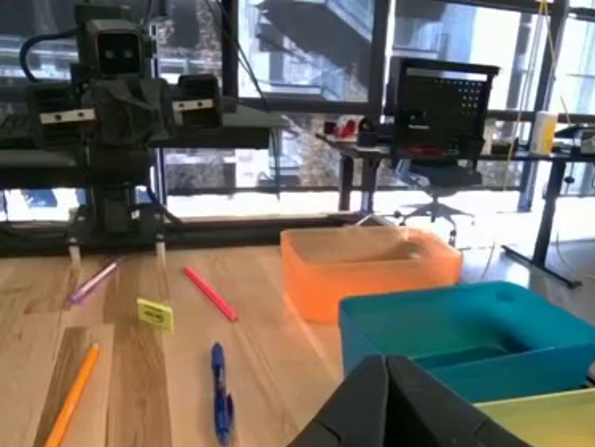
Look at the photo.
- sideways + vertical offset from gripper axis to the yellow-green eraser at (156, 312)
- left: 191 millimetres and down: 145 millimetres
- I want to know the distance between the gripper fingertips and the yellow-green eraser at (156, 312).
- roughly 441 millimetres
